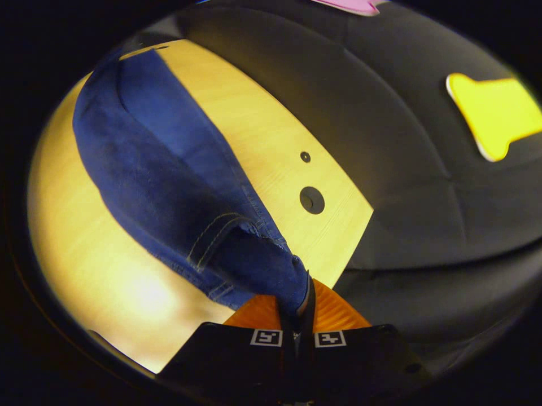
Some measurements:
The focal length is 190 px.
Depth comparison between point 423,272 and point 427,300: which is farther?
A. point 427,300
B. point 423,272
B
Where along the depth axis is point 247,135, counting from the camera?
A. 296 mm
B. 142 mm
A
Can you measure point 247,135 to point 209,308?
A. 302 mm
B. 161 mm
A
